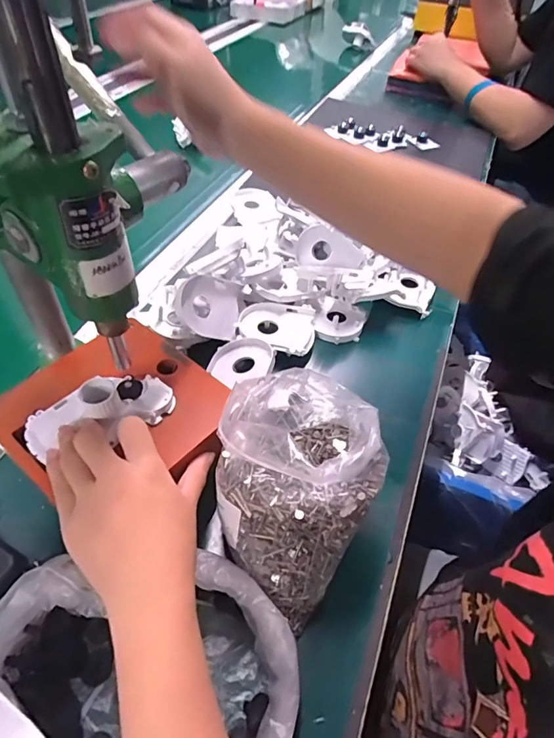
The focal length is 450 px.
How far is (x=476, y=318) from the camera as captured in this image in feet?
1.105

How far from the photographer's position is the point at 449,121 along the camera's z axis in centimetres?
94.5

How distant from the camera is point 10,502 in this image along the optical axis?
381 mm

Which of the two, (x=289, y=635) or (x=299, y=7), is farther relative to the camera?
(x=299, y=7)

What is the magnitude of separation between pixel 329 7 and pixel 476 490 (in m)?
1.772

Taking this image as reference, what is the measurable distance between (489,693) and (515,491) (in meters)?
0.401

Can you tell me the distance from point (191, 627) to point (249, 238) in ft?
1.571

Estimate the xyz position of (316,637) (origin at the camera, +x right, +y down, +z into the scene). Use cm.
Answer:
(2.8, 18.9, 32.0)

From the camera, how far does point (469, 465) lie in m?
0.784

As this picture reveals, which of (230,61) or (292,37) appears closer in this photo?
(292,37)

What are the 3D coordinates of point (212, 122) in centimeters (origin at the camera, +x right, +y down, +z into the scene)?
(-4.7, -17.8, 32.8)

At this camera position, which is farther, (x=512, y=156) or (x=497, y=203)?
(x=512, y=156)

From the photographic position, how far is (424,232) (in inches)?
13.93

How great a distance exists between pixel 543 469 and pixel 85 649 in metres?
0.727

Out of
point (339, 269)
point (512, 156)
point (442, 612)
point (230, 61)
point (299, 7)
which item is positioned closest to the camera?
point (442, 612)

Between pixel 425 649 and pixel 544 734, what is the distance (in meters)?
0.123

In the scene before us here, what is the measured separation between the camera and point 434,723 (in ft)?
0.877

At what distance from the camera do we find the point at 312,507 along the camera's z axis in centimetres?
28.8

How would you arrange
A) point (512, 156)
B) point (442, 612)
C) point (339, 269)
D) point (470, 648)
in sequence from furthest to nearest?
point (512, 156), point (339, 269), point (442, 612), point (470, 648)

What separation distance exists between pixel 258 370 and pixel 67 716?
29.5 cm

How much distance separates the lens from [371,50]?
1.279m

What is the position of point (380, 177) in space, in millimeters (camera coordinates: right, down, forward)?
(77, -143, 338)

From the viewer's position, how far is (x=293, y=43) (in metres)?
1.607
